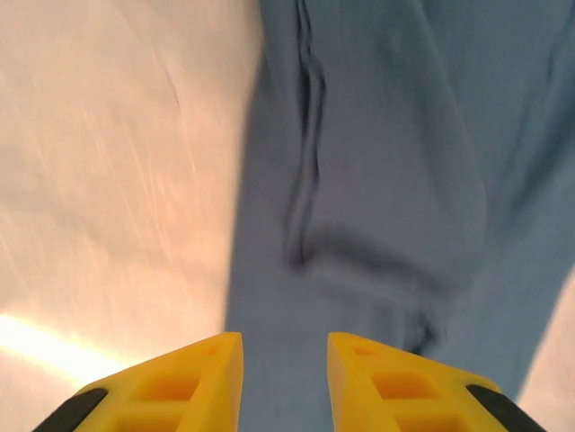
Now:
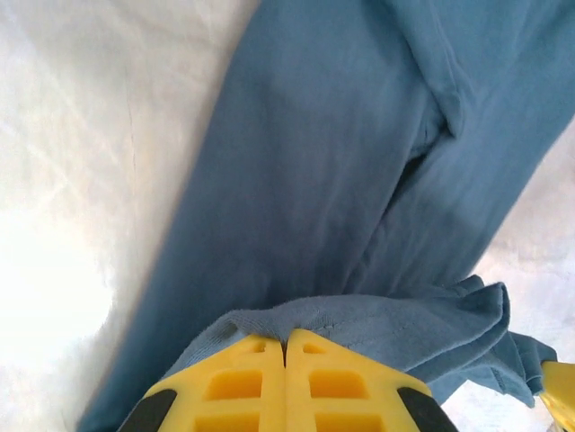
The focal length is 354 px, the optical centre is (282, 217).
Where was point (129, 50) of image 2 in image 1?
[95, 262]
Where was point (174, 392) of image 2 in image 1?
on the gripper
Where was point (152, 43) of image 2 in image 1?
[116, 258]
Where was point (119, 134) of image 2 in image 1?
[71, 323]
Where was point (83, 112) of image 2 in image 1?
[43, 305]
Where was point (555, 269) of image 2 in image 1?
out of view
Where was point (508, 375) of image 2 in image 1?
out of view
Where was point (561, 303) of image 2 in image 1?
out of view
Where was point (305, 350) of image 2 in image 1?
on the gripper
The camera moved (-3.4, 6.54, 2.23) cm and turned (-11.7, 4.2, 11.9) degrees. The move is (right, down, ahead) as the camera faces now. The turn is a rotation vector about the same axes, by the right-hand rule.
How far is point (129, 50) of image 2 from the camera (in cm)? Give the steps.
Match in image 1: (95, 262)
Lens distortion: small
With the camera's turn undone = (95, 262) rotated by (11.7, -4.2, -11.9) degrees = (70, 232)
Disparity in y = 232 - 50 = 182 px
Pixels from centre = 232 - 217 = 15 px
Depth = (focal length * move down - pixels from centre * move ahead) / disparity = (354 * 6.54 - 15 * 2.23) / 182 = (2315.16 - 33.45) / 182 = 2281.71 / 182 = 12.5 cm
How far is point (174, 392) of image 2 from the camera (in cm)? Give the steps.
Match in image 1: it moves with the camera, so can't triangulate
Estimated depth ≈ 6.2 cm
